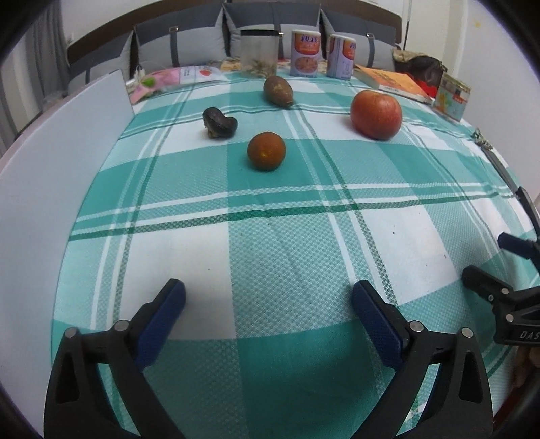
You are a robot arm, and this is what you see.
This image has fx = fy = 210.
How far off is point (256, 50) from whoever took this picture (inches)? 12.9 in.
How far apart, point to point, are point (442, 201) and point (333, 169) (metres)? 0.125 m.
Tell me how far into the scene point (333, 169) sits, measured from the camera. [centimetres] 17.7 cm.
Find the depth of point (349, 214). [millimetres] 145 mm.
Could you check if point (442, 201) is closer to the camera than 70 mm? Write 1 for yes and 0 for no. 0
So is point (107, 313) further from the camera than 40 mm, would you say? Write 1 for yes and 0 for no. 1
